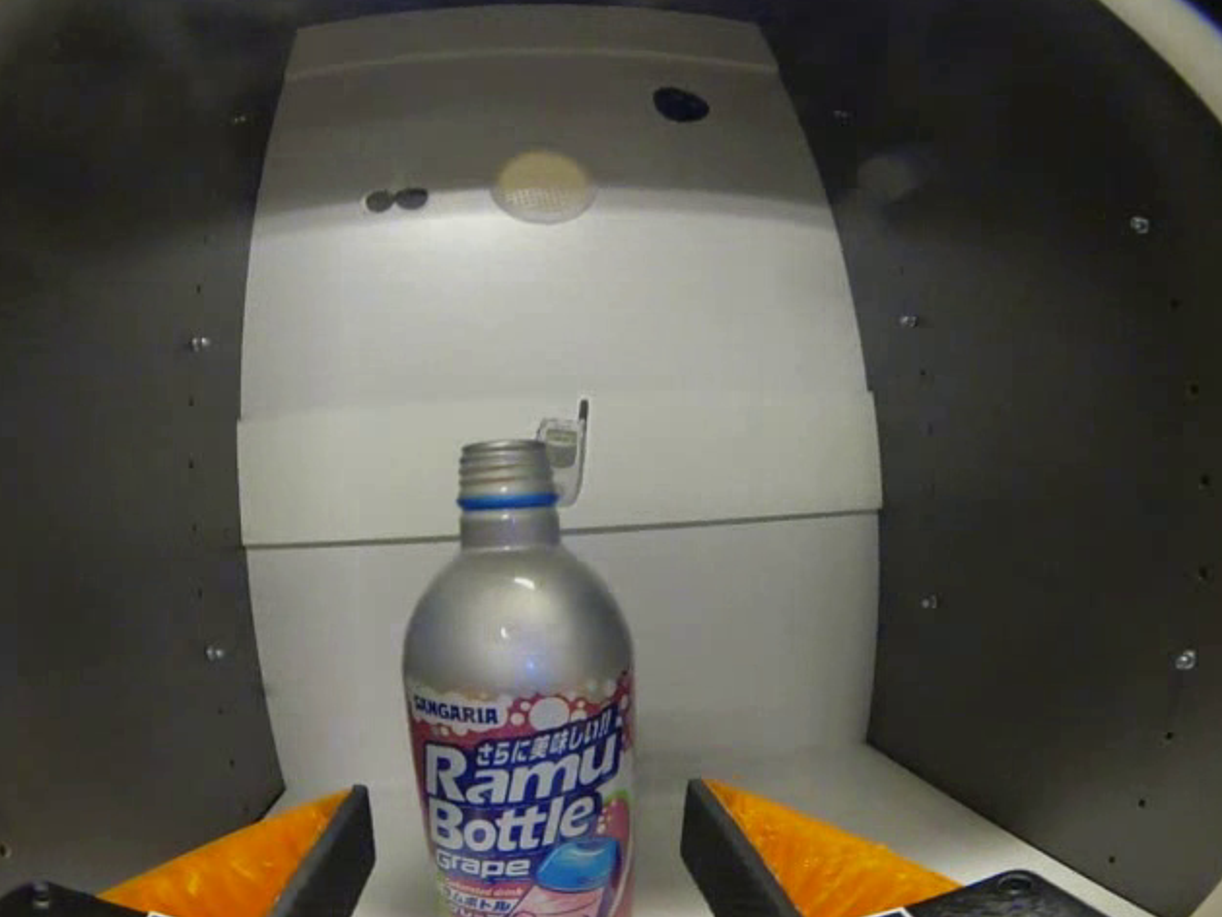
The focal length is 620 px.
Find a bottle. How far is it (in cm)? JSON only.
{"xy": [521, 729], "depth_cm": 13.0}
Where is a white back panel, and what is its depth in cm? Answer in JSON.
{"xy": [556, 323], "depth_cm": 28.8}
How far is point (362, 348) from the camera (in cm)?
28.5
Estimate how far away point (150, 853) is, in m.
0.159
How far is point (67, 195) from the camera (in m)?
0.128
